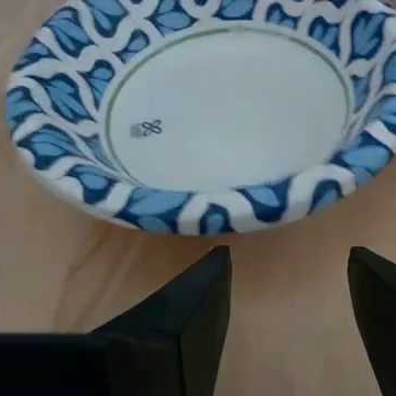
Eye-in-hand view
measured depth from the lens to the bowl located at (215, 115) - 0.190 metres
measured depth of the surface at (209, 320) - 0.078 metres
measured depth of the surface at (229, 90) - 0.199 metres
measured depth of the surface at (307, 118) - 0.174 metres
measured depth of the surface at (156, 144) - 0.184 metres
